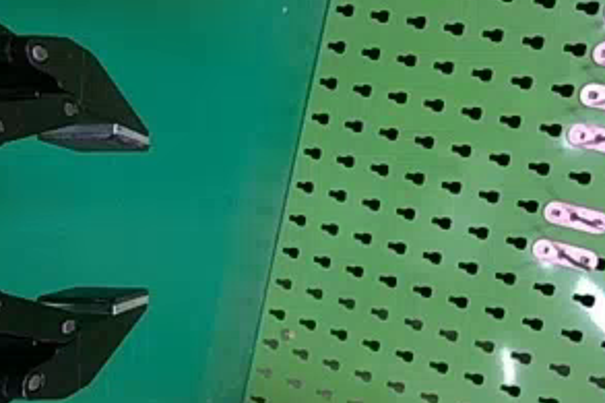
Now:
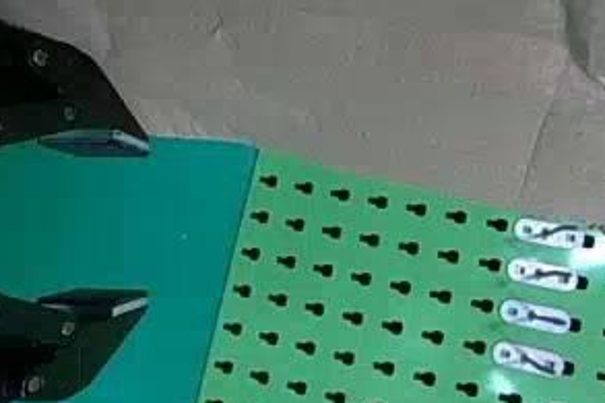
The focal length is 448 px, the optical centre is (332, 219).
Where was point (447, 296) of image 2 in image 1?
[528, 84]
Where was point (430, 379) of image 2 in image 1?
[505, 160]
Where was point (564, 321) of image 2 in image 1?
out of view
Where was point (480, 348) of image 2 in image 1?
[555, 130]
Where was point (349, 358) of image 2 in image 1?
[430, 143]
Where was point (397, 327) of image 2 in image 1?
[476, 115]
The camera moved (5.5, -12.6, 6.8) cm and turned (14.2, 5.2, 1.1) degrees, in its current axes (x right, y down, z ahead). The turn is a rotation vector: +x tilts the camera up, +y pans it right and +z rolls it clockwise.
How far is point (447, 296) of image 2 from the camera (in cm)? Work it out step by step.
In image 1: (528, 84)
Lens distortion: small
With the camera's turn undone = (528, 84) rotated by (-14.2, -5.2, -1.1) degrees = (473, 198)
Shift in y = 198 − 296 = -98 px
Pixels from centre = 198 − 219 = -21 px
Depth = (focal length × move down − pixels from centre × move ahead) ÷ shift = (448 × (-12.6) − (-21) × 6.8) ÷ (-98) = (-5644.8 − (-142.8)) ÷ (-98) = -5502 ÷ (-98) = 56.1 cm
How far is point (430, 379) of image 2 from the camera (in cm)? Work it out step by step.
In image 1: (505, 160)
Lens distortion: small
With the camera's turn undone = (505, 160) rotated by (-14.2, -5.2, -1.1) degrees = (459, 269)
Shift in y = 269 − 379 = -110 px
Pixels from centre = 269 − 219 = 50 px
Depth = (focal length × move down − pixels from centre × move ahead) ÷ shift = (448 × (-12.6) − 50 × 6.8) ÷ (-110) = (-5644.8 − 340) ÷ (-110) = -5984.8 ÷ (-110) = 54.4 cm
